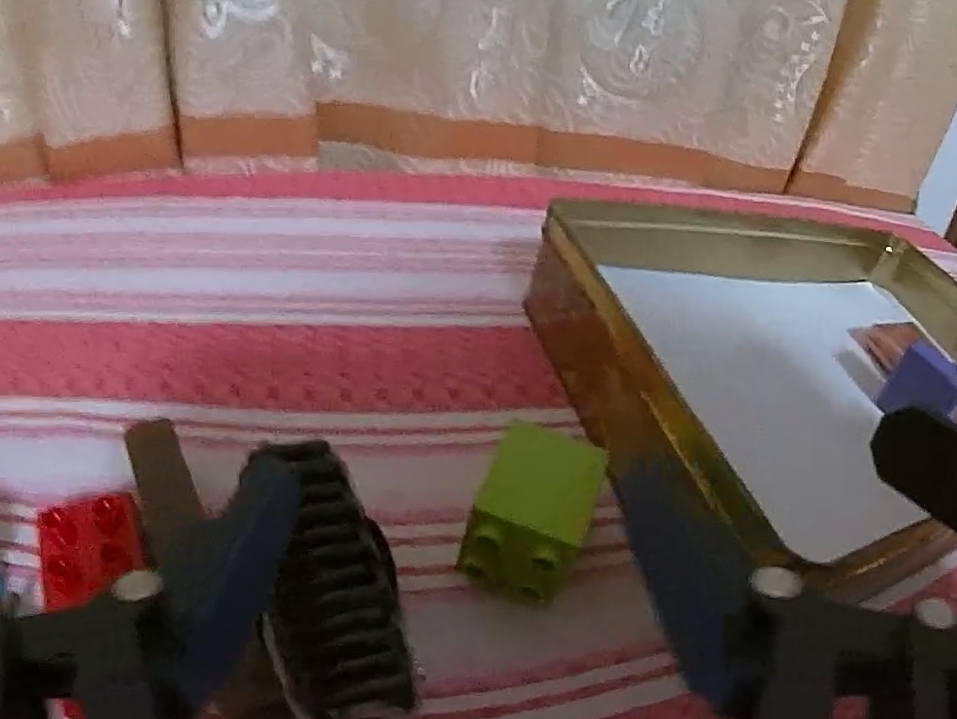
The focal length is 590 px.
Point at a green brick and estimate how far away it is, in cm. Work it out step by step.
Position in the image: (531, 515)
Edges: (479, 492), (588, 532)
Apparent span = √((588 - 479)² + (532 - 492)²) = 116 px
Physical span ≈ 3.1 cm
Distance from the camera = focal length · physical span / apparent span = 590 · 3.1 / 116 = 15.8 cm
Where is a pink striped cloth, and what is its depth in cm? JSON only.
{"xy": [245, 309], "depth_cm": 25.2}
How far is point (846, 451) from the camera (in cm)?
22.1
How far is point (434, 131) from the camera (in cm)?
39.1
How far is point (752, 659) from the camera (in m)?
0.064
